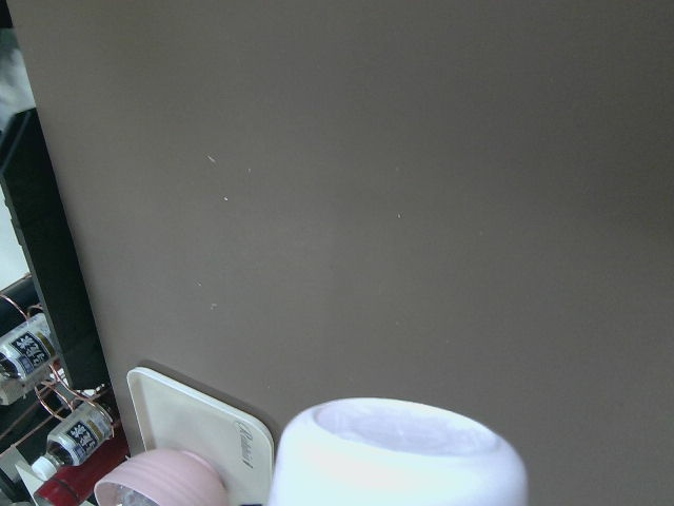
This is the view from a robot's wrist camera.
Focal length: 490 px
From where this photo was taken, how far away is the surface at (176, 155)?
0.405 m
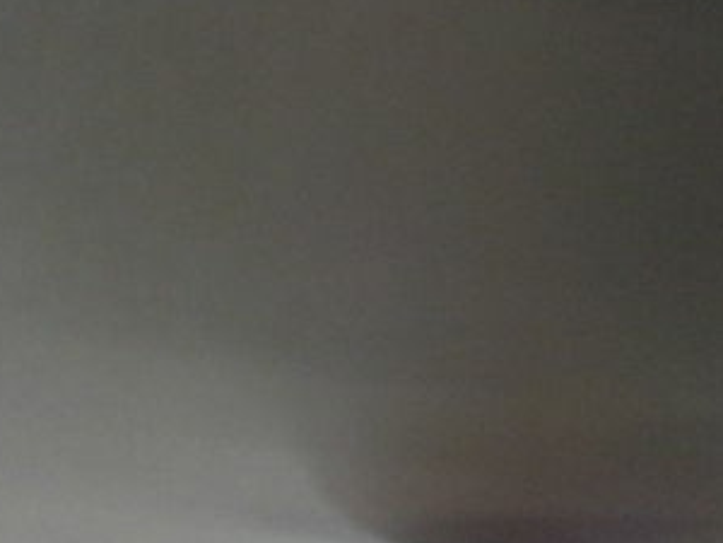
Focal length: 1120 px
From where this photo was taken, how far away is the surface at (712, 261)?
0.072 m
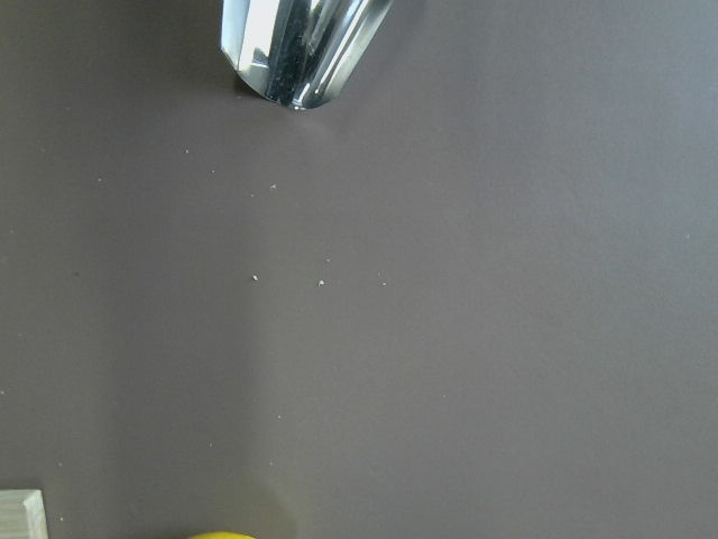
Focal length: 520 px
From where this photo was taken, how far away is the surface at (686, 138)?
0.311 m
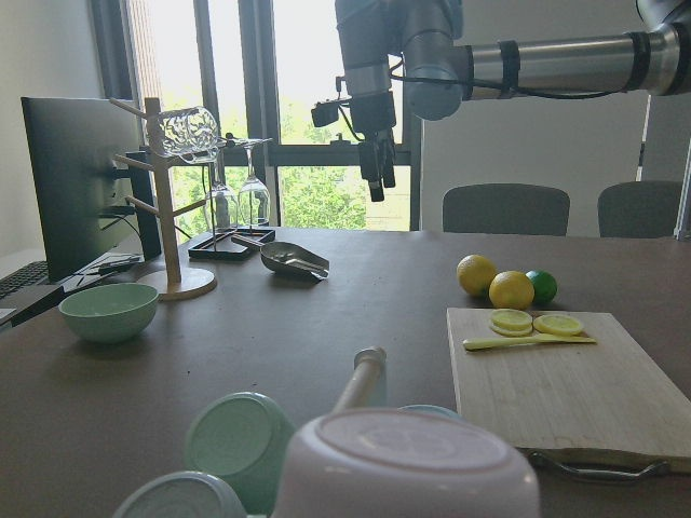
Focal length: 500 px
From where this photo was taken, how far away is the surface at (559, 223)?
1.785 m
